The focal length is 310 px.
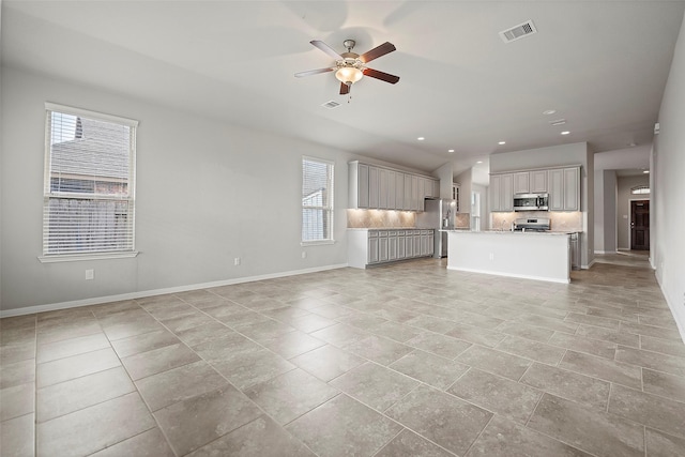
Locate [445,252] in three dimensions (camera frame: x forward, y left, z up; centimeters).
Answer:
(999, -337, -77)

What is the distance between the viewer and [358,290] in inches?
198

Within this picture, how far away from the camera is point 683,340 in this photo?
9.37 ft

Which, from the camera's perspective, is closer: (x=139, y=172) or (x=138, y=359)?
(x=138, y=359)

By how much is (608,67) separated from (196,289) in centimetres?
662

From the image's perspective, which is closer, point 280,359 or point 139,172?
point 280,359

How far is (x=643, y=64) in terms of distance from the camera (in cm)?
373

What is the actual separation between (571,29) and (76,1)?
15.1 ft

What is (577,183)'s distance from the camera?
722 cm

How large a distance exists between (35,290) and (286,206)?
12.9ft

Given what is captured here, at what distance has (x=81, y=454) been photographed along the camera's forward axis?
4.83 feet

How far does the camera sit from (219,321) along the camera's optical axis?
3461mm

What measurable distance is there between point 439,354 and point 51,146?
16.9 ft

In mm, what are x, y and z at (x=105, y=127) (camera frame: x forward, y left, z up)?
(4289, 3322, 1410)

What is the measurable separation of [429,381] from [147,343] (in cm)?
253

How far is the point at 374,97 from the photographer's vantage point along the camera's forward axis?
4828 mm

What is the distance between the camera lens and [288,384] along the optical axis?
6.94ft

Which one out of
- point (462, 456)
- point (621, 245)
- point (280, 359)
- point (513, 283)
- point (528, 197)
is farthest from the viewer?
point (621, 245)

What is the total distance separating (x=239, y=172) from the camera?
5.70 meters

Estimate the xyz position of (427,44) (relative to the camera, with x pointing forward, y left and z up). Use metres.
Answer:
(3.31, -0.92, 1.99)

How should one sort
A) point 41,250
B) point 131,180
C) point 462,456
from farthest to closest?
point 131,180 → point 41,250 → point 462,456

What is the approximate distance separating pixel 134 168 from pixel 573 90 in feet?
21.4
